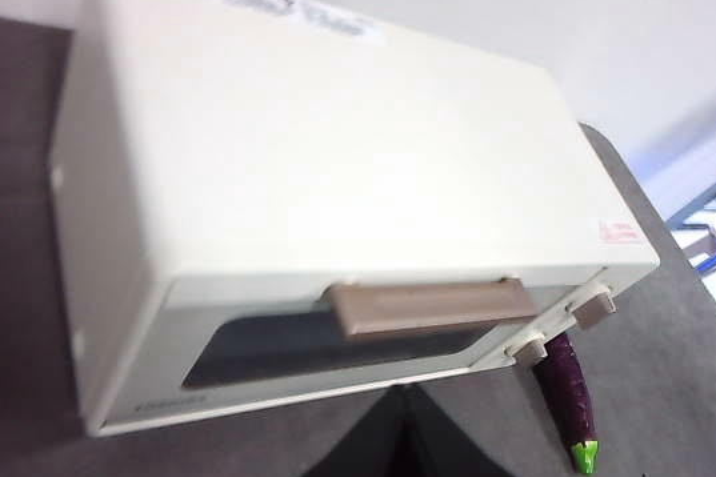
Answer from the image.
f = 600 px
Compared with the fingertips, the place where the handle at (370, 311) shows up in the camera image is higher.
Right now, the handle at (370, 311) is 170 mm from the gripper tips.
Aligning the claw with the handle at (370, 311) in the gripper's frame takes 18 mm to the left and 44 mm down.
